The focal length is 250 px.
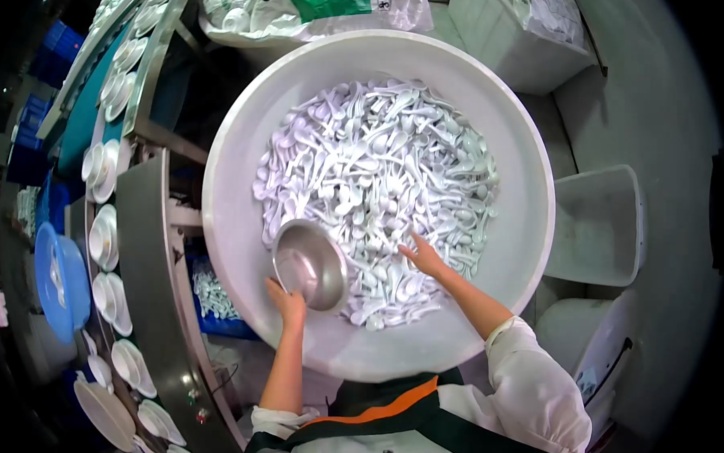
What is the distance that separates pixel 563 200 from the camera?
1.09m

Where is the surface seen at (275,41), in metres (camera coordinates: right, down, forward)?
(-0.224, -0.484, 0.490)

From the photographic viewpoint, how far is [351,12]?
0.48 m

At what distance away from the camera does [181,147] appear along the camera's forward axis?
0.53m

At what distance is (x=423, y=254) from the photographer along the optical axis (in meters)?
0.54

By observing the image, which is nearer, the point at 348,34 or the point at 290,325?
the point at 290,325

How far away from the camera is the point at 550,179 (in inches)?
19.34

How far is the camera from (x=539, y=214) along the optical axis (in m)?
0.51

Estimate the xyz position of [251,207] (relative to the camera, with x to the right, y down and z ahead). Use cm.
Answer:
(-32.3, -5.4, 67.4)

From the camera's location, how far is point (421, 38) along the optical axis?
0.51m

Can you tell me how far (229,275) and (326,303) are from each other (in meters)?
0.27

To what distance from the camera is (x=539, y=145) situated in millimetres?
495

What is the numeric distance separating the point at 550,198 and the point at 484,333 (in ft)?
1.23

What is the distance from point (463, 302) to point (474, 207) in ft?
1.27

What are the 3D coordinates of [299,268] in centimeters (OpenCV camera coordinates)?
(-17.4, 11.8, 67.1)

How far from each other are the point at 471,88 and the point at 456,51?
0.504ft

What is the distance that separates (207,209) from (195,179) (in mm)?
319

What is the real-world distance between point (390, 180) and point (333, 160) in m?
0.18

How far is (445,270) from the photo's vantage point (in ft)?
1.60
